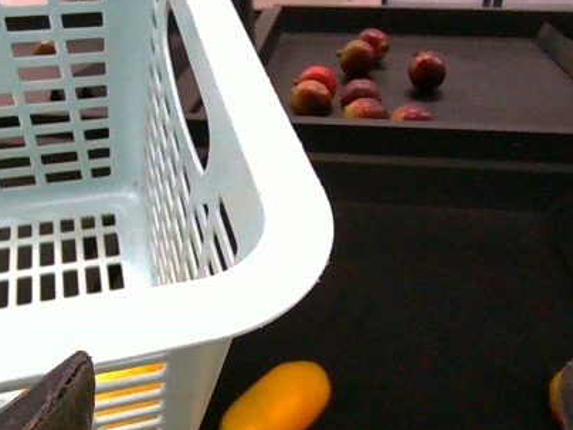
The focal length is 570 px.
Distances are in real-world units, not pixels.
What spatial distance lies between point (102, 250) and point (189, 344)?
26.8cm

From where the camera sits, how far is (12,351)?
0.11m

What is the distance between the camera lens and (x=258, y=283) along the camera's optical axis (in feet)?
0.42

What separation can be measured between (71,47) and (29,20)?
2.6cm

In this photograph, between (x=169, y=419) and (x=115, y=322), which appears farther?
(x=169, y=419)

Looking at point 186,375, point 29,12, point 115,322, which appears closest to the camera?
point 115,322

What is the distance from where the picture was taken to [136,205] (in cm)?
39.3

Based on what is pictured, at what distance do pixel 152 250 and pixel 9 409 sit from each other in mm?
265

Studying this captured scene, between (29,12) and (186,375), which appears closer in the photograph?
(186,375)

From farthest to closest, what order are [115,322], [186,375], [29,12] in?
[29,12]
[186,375]
[115,322]

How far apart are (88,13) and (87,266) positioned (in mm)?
151

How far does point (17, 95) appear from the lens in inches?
13.19

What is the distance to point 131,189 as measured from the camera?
0.40m

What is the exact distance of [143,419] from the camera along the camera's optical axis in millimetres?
220

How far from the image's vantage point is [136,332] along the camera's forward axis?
4.58 inches

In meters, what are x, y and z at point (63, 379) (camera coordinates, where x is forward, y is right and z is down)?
(0.088, -0.035, 0.026)

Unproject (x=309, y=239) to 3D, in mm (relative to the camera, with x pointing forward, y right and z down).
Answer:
(141, 6, 6)

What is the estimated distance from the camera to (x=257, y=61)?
0.20 meters

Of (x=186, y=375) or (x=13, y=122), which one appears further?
(x=13, y=122)

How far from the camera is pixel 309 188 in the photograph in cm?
15.5

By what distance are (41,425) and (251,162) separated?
0.319ft

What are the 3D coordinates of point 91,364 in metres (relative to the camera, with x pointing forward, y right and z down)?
(0.097, -0.034, 0.026)
